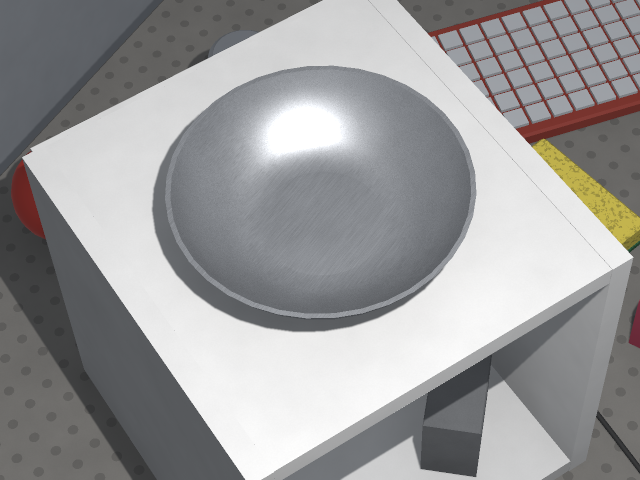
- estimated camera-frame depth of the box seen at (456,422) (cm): 110.9
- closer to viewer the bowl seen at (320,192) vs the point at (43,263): bowl seen at (320,192)
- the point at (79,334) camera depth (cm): 116.8
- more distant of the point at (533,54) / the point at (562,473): point at (533,54)
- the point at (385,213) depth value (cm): 98.1
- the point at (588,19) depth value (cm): 138.9
